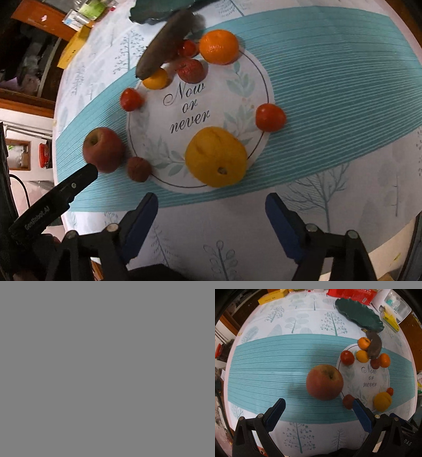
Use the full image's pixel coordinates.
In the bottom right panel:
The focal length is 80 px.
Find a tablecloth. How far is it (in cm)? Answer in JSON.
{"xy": [266, 369], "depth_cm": 17.5}
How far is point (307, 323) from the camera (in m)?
0.207
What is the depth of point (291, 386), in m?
0.172
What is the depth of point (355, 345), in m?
0.201
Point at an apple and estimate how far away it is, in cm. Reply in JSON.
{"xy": [324, 382], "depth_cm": 12.1}
